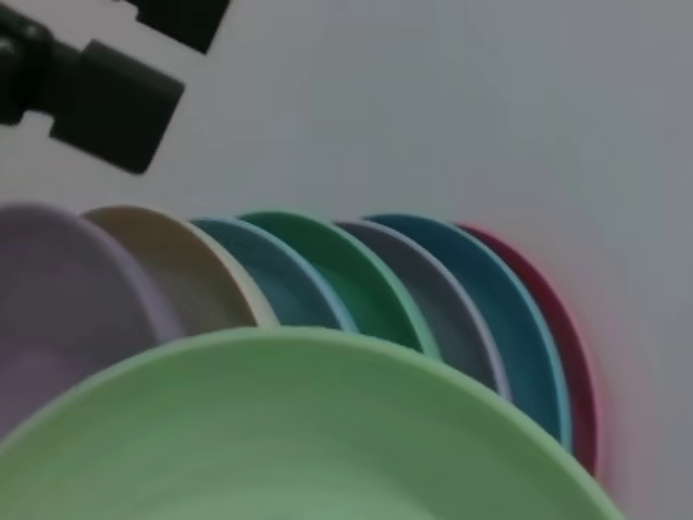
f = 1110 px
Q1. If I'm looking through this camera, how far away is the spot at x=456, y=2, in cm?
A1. approximately 49.3 cm

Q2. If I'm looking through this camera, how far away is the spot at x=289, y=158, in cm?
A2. approximately 56.4 cm

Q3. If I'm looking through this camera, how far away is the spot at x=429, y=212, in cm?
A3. approximately 50.2 cm

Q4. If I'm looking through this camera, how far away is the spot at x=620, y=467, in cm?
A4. approximately 43.6 cm

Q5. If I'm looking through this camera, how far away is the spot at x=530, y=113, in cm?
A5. approximately 46.6 cm

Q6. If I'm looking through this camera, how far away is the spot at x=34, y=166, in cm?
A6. approximately 70.5 cm

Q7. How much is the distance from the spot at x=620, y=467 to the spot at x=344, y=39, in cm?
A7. approximately 24.2 cm

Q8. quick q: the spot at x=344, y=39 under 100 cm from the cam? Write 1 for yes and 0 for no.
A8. 1

